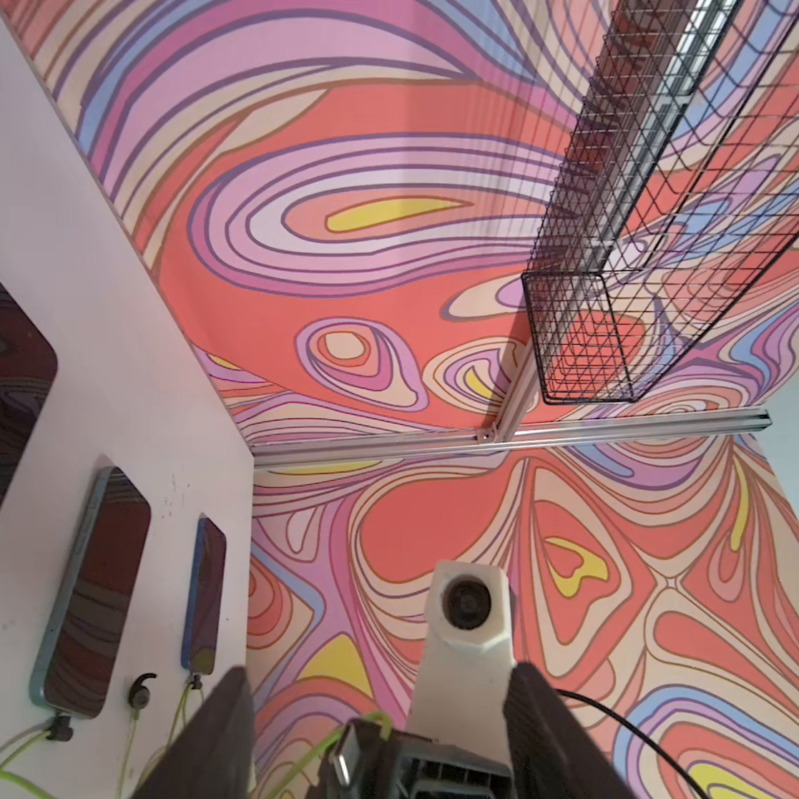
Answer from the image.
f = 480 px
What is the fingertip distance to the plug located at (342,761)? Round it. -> The fingertips are 0.03m from the plug located at (342,761).
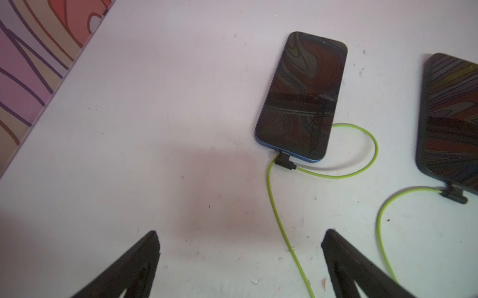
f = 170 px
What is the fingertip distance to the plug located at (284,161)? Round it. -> The fingertips are 0.09m from the plug located at (284,161).
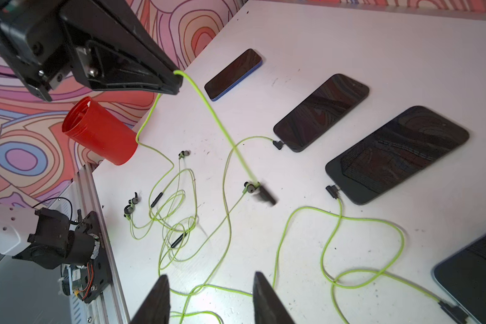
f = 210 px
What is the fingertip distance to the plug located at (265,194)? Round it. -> The fingertips are 0.27m from the plug located at (265,194).
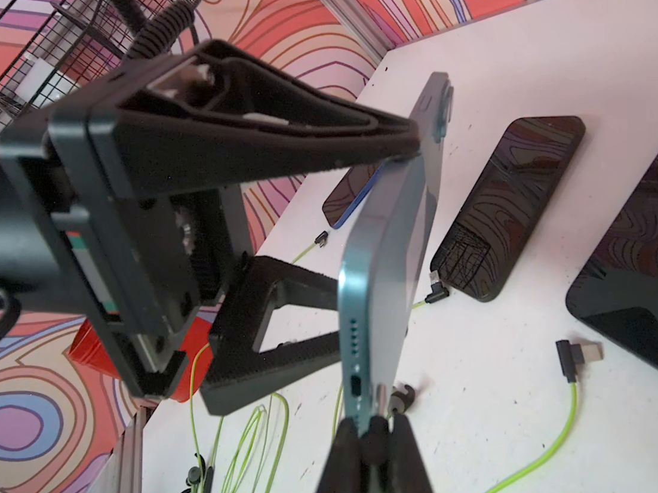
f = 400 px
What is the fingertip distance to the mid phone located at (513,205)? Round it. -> The fingertips are 0.24m from the mid phone located at (513,205).
